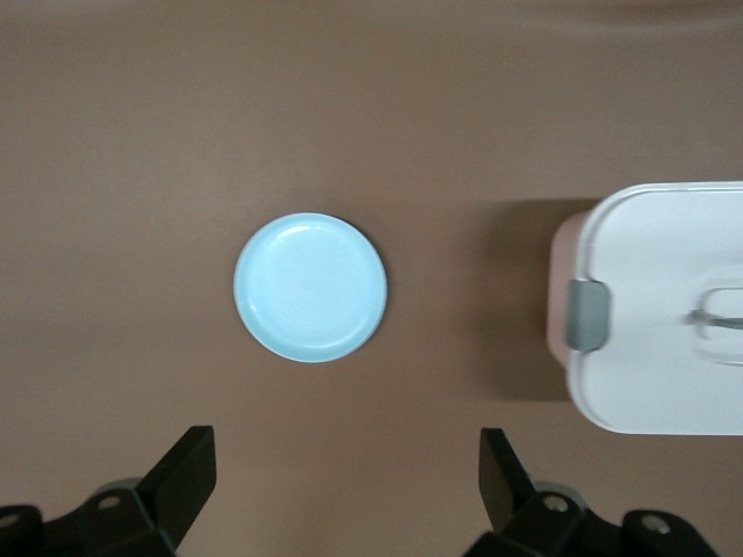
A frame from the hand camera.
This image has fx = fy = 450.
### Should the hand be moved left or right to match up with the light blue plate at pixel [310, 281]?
left

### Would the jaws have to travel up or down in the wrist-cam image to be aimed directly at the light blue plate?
up

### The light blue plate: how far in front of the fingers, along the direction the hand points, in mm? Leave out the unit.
404

